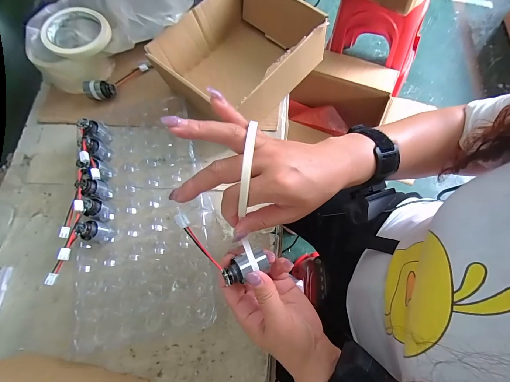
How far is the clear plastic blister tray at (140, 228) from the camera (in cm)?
35.2
